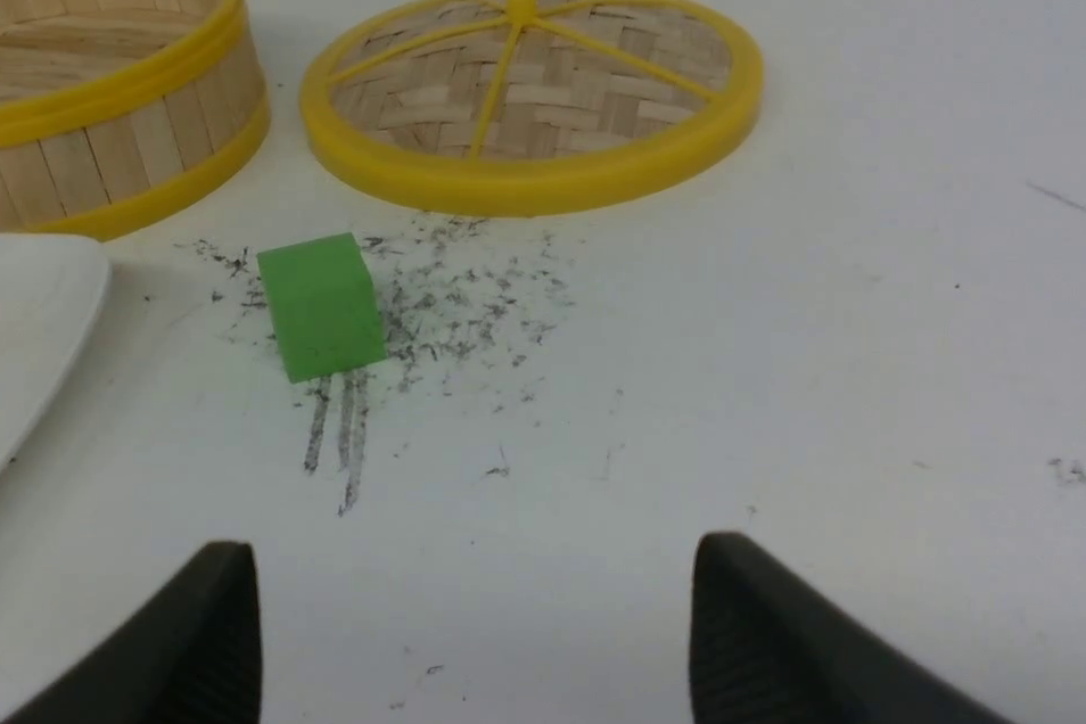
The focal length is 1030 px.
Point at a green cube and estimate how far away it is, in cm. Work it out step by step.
Position in the image: (312, 272)
Endpoints: (306, 242), (339, 371)
Size in pixels = sqrt((339 - 306)^2 + (371 - 242)^2) = 133 px
Real size ≈ 4.7 cm
Depth = focal length * real size / size in pixels = 1030 * 4.7 / 133 = 36.4 cm
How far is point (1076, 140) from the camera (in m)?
0.432
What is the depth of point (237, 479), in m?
0.323
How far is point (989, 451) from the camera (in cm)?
30.2
